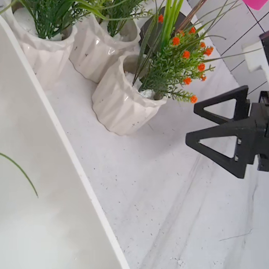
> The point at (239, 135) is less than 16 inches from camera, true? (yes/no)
yes
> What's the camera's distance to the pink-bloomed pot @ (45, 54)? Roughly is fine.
11 inches
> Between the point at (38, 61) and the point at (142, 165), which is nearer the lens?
the point at (38, 61)
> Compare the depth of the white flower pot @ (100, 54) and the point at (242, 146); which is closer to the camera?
the point at (242, 146)
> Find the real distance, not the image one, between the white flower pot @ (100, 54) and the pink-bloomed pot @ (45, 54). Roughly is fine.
4 inches
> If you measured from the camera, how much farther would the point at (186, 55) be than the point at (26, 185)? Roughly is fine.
2 inches
